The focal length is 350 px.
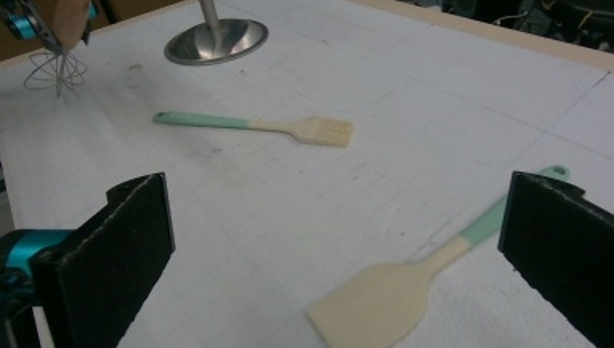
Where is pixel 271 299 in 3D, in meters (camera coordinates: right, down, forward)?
(-0.021, 0.074, 0.206)

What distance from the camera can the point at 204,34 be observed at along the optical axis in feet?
1.588

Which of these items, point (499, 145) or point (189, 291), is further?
point (499, 145)

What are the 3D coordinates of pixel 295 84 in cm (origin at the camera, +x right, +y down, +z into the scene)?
(-1.3, -9.8, 38.1)

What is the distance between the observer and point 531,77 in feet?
1.141

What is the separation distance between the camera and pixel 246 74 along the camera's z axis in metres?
0.408

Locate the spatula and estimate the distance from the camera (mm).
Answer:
(383, 299), 199 mm

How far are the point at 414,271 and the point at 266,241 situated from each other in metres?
0.096

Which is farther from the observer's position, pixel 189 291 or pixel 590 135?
pixel 590 135

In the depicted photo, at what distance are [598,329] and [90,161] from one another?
35.9cm

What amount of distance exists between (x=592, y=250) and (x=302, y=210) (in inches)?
7.65

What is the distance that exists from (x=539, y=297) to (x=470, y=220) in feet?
0.189

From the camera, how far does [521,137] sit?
28.6cm

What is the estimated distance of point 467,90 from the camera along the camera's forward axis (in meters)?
0.341

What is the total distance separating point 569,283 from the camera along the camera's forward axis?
7.2 cm

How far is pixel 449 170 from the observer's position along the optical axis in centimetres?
26.7

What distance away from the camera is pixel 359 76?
381 mm

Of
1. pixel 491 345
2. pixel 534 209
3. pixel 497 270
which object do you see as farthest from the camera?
pixel 497 270
